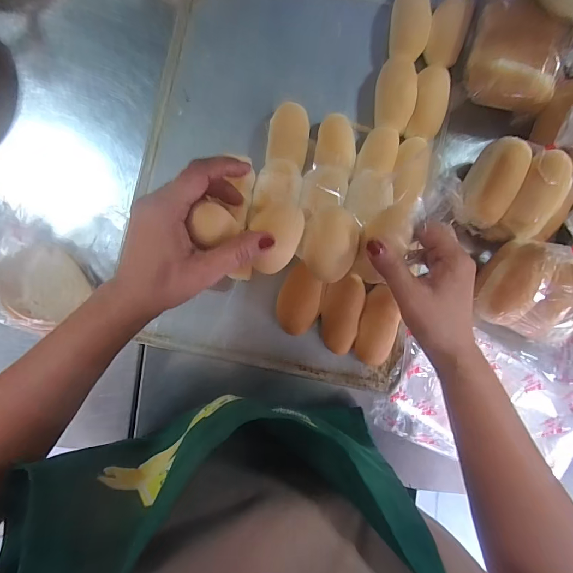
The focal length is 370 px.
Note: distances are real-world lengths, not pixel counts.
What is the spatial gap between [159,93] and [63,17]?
0.143 m

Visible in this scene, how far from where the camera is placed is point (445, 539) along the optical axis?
0.232 metres

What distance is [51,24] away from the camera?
16.54 inches

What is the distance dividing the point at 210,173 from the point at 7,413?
21.0 cm

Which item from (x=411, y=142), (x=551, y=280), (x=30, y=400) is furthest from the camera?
(x=411, y=142)

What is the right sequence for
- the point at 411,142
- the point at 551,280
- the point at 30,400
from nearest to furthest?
the point at 30,400, the point at 551,280, the point at 411,142

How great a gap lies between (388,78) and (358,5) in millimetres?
107

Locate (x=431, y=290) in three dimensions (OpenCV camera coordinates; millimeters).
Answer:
(113, 3, 289)

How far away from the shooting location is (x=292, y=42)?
0.424 m

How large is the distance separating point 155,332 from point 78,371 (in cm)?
14.4

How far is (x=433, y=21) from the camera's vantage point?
409mm

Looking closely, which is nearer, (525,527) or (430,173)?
(525,527)

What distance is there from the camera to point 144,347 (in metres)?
0.411

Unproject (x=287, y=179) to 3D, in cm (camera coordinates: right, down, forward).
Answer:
(0.1, -9.8, 33.8)

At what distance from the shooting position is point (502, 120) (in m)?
0.448

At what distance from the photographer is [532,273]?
347 mm

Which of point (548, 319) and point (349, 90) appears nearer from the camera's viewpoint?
point (548, 319)

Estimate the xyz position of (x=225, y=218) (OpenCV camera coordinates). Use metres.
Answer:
(-0.046, -0.051, 0.277)

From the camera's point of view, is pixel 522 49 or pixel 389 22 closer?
pixel 522 49

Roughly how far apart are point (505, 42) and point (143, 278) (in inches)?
16.60

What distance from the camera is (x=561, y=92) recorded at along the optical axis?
38.8cm

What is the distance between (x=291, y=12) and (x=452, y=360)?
1.356ft

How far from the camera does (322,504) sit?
19.8 centimetres
